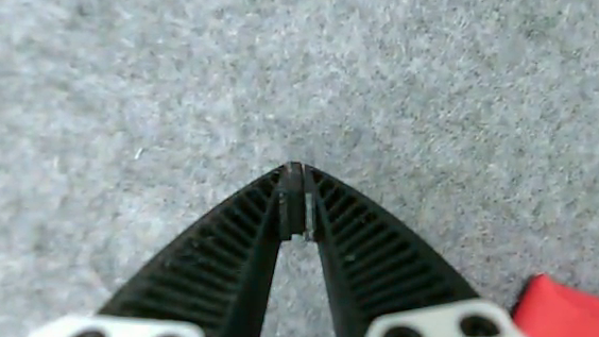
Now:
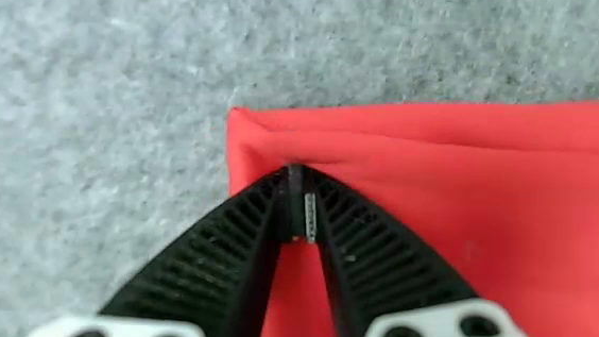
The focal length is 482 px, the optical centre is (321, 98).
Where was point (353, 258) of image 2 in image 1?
on the gripper
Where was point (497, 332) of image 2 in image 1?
on the gripper
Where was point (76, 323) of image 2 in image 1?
on the gripper
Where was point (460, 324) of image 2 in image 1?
on the gripper
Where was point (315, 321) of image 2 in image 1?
out of view
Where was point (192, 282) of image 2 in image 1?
on the gripper
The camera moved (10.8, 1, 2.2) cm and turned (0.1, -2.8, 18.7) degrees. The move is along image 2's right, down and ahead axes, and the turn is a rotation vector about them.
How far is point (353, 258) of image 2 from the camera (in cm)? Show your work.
In image 1: it moves with the camera, so can't triangulate
Depth ≈ 9.2 cm
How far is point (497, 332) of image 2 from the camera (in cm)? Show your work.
In image 1: it moves with the camera, so can't triangulate
Depth ≈ 7.5 cm
